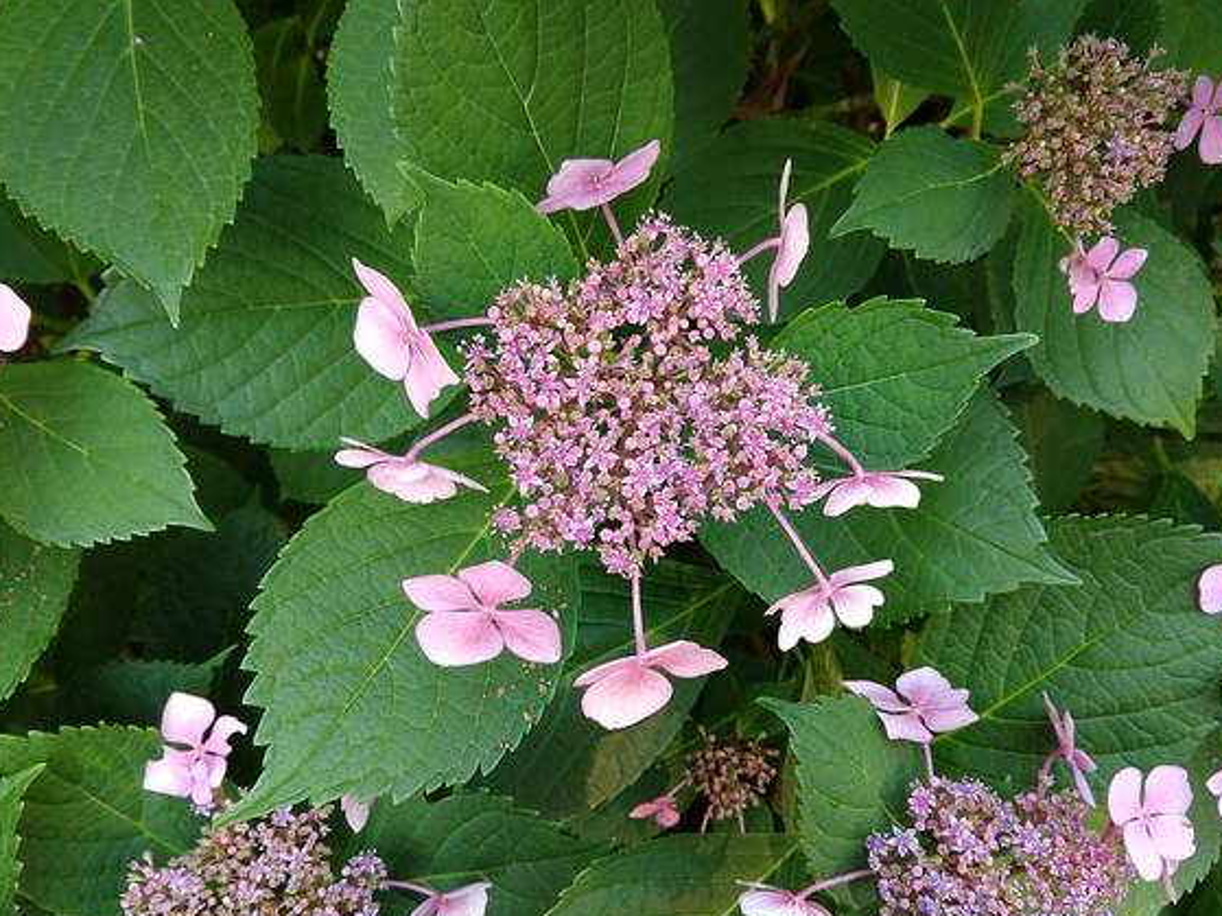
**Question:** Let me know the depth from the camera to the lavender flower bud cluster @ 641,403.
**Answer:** Depth: 39.9 cm.

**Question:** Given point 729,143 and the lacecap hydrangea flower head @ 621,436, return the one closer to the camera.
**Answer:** That's the lacecap hydrangea flower head @ 621,436.

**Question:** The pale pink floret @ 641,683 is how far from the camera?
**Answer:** Its depth is about 40.5 cm.

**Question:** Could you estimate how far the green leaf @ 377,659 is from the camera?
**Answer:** About 41.7 cm.

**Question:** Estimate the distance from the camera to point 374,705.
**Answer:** Roughly 41.5 cm from the viewpoint.

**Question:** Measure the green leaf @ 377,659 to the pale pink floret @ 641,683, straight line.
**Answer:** roughly 5.7 cm

